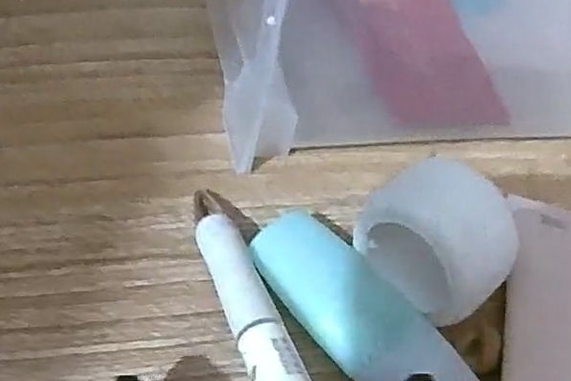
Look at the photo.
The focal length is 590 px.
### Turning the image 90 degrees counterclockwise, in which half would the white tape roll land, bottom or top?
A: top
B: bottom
A: top

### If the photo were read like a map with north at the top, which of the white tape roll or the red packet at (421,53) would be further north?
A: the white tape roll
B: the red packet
B: the red packet

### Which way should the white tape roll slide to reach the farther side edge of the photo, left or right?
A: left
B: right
A: left

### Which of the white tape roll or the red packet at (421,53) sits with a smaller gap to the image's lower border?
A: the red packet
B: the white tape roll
B: the white tape roll

